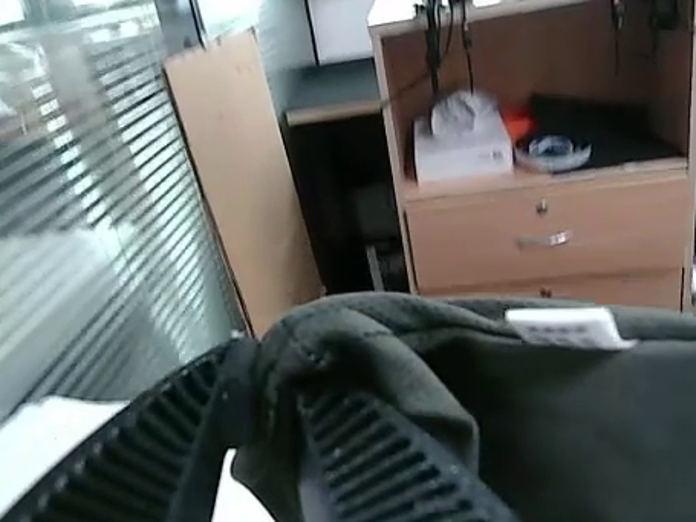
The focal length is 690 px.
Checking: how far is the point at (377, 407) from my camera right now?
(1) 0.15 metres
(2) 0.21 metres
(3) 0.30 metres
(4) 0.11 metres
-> (4) 0.11 metres
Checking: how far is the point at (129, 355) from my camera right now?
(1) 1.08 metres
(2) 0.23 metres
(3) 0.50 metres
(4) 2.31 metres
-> (1) 1.08 metres
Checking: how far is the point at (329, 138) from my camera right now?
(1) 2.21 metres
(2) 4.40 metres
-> (1) 2.21 metres
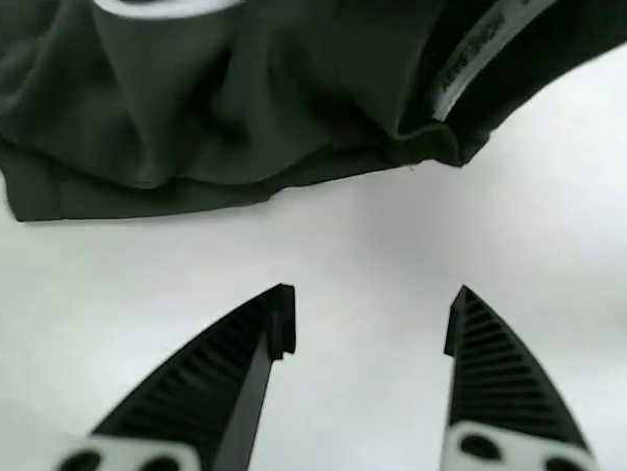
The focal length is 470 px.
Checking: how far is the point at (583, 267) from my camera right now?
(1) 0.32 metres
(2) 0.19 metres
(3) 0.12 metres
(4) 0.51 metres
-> (2) 0.19 metres
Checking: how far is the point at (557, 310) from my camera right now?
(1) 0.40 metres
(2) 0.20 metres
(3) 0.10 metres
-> (2) 0.20 metres
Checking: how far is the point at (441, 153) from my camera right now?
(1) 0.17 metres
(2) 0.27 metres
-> (1) 0.17 metres
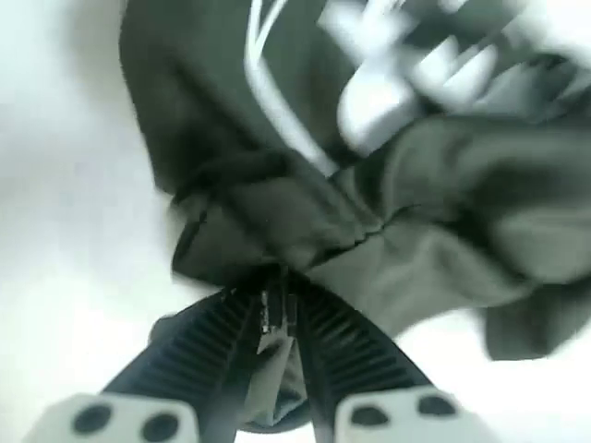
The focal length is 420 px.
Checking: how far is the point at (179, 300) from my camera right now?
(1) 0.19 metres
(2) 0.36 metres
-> (1) 0.19 metres
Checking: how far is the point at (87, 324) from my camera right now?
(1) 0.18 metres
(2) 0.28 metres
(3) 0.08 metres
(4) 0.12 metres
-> (1) 0.18 metres
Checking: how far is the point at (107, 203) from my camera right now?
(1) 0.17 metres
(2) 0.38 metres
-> (1) 0.17 metres
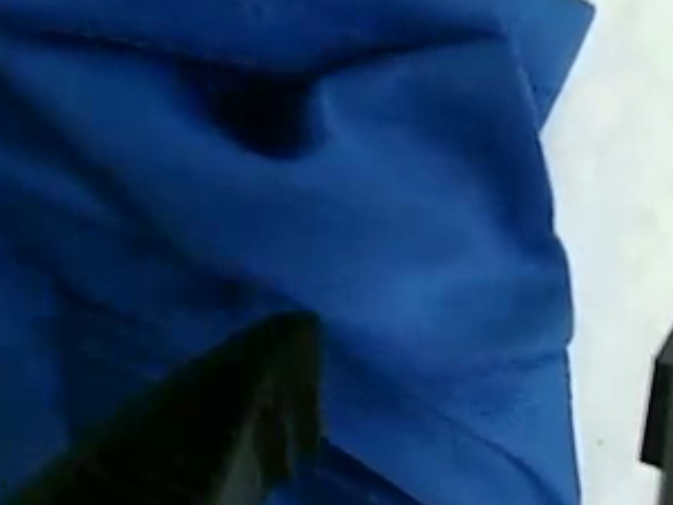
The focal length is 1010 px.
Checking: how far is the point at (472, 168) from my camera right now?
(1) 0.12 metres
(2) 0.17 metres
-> (1) 0.12 metres
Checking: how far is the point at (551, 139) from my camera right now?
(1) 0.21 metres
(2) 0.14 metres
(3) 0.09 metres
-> (2) 0.14 metres
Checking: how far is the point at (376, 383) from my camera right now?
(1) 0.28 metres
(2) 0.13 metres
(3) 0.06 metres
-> (2) 0.13 metres
